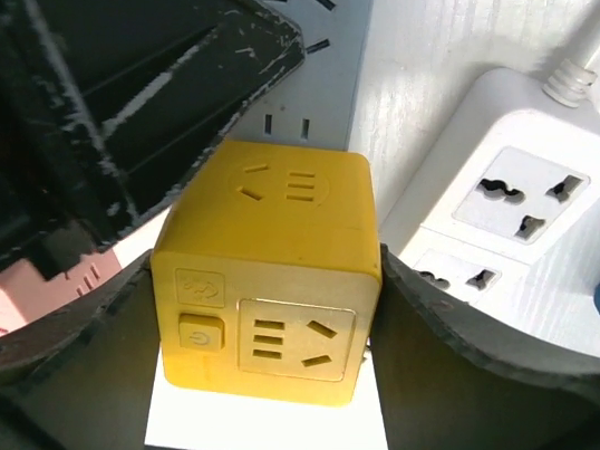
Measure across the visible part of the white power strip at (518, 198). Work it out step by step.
Real span: about 5.6 cm
Edges: (436, 142), (566, 231)
Apparent span = sqrt((566 - 436)^2 + (231 - 142)^2) = 158 px
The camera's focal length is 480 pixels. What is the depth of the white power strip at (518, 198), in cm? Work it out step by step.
Depth = focal length * real span / apparent span = 480 * 5.6 / 158 = 17.0 cm
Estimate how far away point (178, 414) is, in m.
0.354
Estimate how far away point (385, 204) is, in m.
0.214
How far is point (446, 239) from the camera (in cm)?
18.4
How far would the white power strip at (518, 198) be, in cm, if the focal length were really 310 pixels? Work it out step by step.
Depth = focal length * real span / apparent span = 310 * 5.6 / 158 = 11.0 cm
